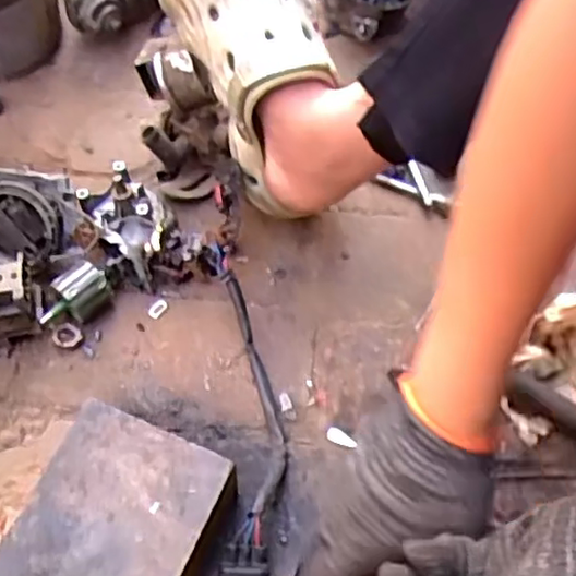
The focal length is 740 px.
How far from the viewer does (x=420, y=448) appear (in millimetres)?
390

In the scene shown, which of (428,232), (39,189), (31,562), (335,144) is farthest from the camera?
(428,232)

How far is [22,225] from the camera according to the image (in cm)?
61.0

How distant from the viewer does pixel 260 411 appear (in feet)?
1.954

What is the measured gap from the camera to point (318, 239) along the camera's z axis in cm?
67.5

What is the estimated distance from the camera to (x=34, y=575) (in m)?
0.471

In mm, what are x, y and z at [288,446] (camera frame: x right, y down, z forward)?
(0, 127, 587)

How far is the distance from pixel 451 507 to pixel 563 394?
0.267 metres

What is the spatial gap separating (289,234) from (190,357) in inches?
5.77

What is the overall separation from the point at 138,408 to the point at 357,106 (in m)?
0.290

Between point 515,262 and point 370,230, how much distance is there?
0.376 m

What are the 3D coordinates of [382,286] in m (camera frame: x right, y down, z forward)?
(0.085, -0.001, 0.666)

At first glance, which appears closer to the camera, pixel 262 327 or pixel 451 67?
pixel 451 67

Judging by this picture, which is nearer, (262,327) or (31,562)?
(31,562)

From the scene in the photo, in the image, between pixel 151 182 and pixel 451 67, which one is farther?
pixel 151 182

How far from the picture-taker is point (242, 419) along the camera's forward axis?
0.593 m

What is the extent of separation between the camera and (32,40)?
71.6cm

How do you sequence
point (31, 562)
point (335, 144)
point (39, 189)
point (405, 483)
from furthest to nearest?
point (39, 189)
point (335, 144)
point (31, 562)
point (405, 483)

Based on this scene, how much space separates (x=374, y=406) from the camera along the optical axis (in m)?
0.600

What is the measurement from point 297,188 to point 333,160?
4.8 centimetres

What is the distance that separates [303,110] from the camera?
53.7cm

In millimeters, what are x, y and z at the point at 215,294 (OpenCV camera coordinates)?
(-64, 5, 645)

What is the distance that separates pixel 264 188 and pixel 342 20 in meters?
0.269
